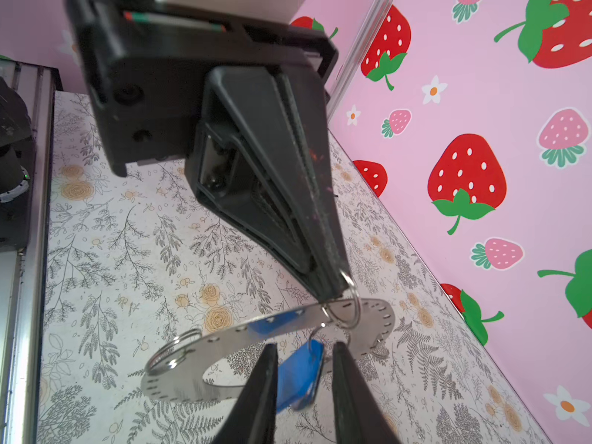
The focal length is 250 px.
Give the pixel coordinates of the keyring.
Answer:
(193,368)

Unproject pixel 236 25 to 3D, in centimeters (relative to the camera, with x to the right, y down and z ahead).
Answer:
(-2.1, -6.7, 8.9)

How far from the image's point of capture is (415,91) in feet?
2.143

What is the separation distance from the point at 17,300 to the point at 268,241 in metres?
0.366

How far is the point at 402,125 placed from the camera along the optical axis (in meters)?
0.692

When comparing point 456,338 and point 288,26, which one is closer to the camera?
point 288,26

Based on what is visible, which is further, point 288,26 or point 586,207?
point 586,207

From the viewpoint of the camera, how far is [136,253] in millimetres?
376

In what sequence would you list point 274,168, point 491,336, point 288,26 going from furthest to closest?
point 491,336 > point 288,26 > point 274,168

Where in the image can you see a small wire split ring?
[353,307]

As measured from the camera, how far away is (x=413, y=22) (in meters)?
0.637

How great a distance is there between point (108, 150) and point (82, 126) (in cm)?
51.6

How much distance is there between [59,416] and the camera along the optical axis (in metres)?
0.258

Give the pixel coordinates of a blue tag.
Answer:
(299, 374)

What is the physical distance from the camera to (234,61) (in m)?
0.080

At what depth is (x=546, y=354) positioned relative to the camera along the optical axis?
48.7cm

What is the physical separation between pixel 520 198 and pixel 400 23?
1.732 feet

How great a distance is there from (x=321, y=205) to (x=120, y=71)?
6.8 centimetres

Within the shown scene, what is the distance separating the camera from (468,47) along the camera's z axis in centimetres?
54.4

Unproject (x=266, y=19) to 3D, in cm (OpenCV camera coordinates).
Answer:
(-1.2, -7.9, 10.2)
